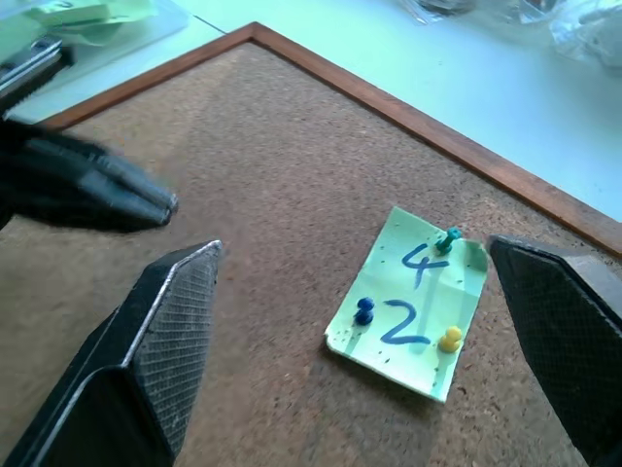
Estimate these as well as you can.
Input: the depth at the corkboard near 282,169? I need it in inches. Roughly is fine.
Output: Estimated at 9 inches.
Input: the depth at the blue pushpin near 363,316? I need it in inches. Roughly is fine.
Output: Estimated at 6 inches.
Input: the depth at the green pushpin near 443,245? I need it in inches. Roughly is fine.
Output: Estimated at 7 inches.
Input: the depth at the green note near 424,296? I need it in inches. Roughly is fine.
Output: Estimated at 7 inches.
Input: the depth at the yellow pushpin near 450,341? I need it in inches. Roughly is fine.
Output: Estimated at 6 inches.
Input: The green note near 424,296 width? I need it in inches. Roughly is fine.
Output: roughly 2 inches
